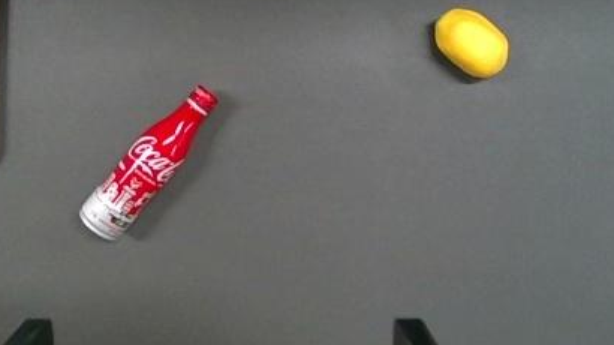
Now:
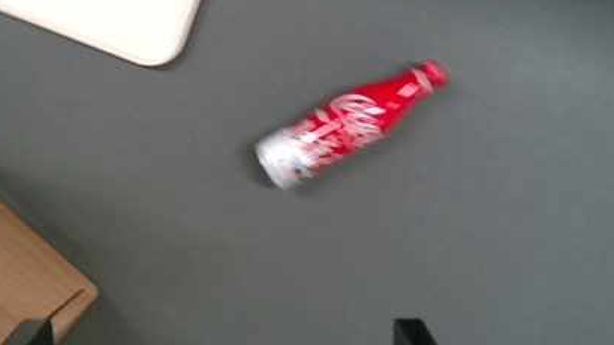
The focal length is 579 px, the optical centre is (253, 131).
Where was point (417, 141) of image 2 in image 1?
[221, 158]
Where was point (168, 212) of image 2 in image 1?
[32, 293]
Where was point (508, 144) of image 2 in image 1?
[299, 134]
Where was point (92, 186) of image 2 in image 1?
out of view
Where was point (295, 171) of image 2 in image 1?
[113, 220]
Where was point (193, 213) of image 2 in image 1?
[54, 287]
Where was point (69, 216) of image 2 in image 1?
out of view
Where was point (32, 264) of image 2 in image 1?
out of view
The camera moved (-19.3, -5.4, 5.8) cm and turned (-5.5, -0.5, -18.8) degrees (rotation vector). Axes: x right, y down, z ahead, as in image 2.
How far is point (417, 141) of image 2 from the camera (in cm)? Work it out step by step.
In image 1: (221, 158)
Lens distortion: small
With the camera's turn undone = (221, 158) rotated by (5.5, 0.5, 18.8) degrees = (228, 92)
Parallax in x = 228 − 417 = -189 px
Pixels from centre = 228 − 253 = -25 px
Depth = (focal length × move right − pixels from centre × move ahead) / parallax = (579 × (-19.3) − (-25) × 5.8) / (-189) = (-11174.7 − (-145)) / (-189) = -11029.7 / (-189) = 58.4 cm
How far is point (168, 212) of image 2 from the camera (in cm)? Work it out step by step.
In image 1: (32, 293)
Lens distortion: small
With the camera's turn undone = (32, 293) rotated by (5.5, 0.5, 18.8) degrees = (10, 158)
Parallax in x = 10 − 168 = -158 px
Pixels from centre = 10 − 253 = -243 px
Depth = (focal length × move right − pixels from centre × move ahead) / parallax = (579 × (-19.3) − (-243) × 5.8) / (-158) = (-11174.7 − (-1409.4)) / (-158) = -9765.3 / (-158) = 61.8 cm
